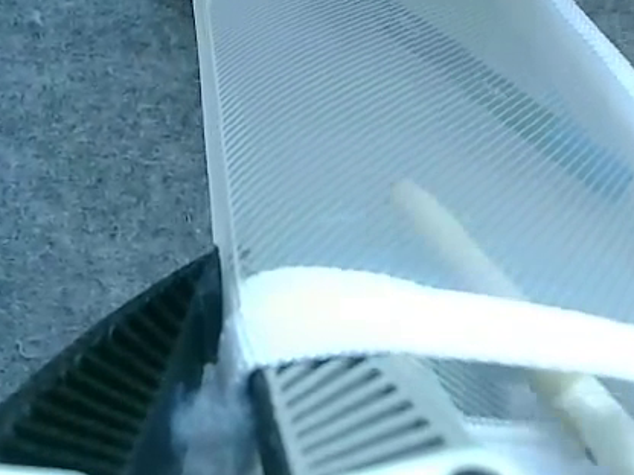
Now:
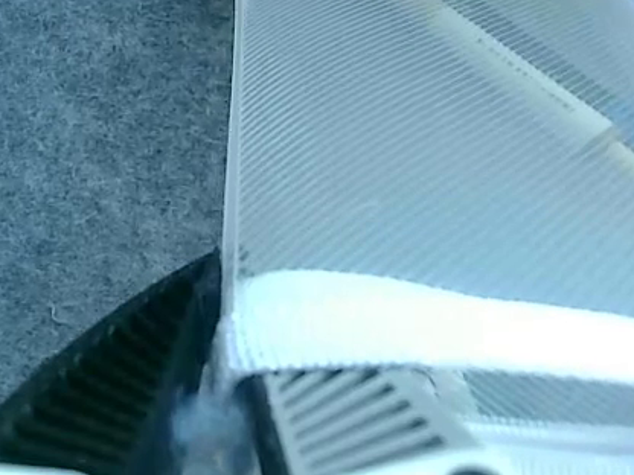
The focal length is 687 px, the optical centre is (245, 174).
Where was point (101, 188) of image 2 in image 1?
[50, 223]
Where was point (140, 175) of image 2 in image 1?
[86, 205]
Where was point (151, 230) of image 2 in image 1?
[103, 256]
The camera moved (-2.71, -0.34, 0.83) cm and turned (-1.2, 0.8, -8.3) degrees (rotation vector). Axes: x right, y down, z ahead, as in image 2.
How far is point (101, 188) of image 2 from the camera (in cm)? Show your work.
Match in image 1: (50, 223)
Lens distortion: small
With the camera's turn undone = (50, 223) rotated by (1.2, -0.8, 8.3) degrees = (36, 179)
Disparity in x = 36 - 101 = -65 px
Pixels from centre = 36 - 245 = -209 px
Depth = (focal length * move right - pixels from centre * move ahead) / disparity = (687 * (-2.71) - (-209) * 0.83) / (-65) = (-1861.77 - (-173.47)) / (-65) = -1688.3 / (-65) = 26.0 cm
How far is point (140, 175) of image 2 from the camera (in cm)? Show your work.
Match in image 1: (86, 205)
Lens distortion: small
With the camera's turn undone = (86, 205) rotated by (1.2, -0.8, 8.3) degrees = (74, 167)
Disparity in x = 74 - 140 = -66 px
Pixels from centre = 74 - 245 = -171 px
Depth = (focal length * move right - pixels from centre * move ahead) / disparity = (687 * (-2.71) - (-171) * 0.83) / (-66) = (-1861.77 - (-141.93)) / (-66) = -1719.84 / (-66) = 26.1 cm
